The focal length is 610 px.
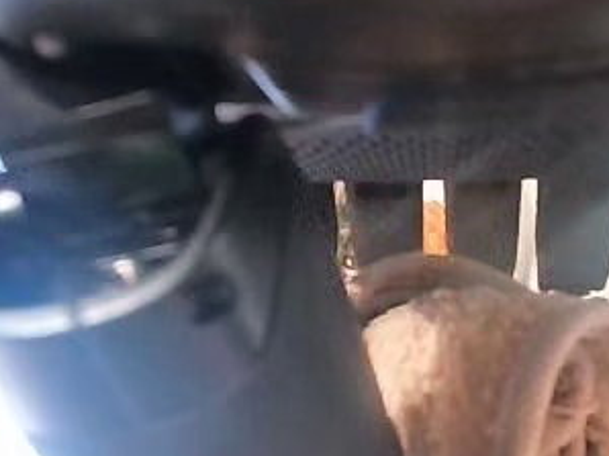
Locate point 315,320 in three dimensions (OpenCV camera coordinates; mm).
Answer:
(1, 10, 70)

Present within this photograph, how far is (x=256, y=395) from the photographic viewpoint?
66mm

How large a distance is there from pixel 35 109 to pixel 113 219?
11 mm

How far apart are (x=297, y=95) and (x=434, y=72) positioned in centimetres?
1.3

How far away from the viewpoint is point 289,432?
0.226ft

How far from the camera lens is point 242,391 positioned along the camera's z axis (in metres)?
0.065

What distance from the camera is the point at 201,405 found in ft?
0.212

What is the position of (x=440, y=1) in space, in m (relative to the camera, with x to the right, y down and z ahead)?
(0.011, -0.018, 0.053)

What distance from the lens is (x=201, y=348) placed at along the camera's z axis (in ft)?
0.208

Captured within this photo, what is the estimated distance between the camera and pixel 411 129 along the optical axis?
0.064 metres

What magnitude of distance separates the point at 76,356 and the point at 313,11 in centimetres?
3.8

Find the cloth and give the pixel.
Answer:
(538, 452)

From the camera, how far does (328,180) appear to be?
0.073m

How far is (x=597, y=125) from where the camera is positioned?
61mm
